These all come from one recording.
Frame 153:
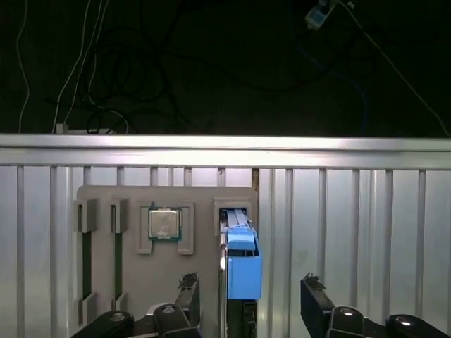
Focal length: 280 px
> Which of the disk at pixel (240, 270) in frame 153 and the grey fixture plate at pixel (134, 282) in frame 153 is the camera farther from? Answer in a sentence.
Comparing the disk at pixel (240, 270) in frame 153 with the grey fixture plate at pixel (134, 282) in frame 153, the object at greater depth is the grey fixture plate.
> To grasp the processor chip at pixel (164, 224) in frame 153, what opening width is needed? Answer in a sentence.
The breadth of the processor chip at pixel (164, 224) in frame 153 is about 0.035 m.
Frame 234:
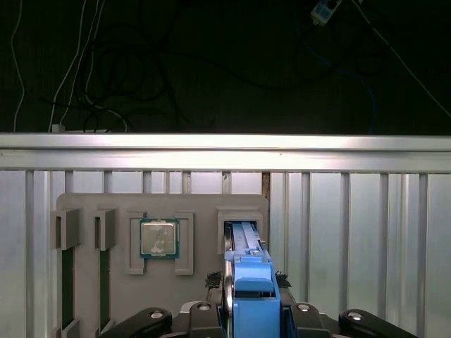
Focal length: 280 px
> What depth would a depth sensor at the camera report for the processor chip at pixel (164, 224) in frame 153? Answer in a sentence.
The range from the camera to the processor chip at pixel (164, 224) in frame 153 is 0.308 m.
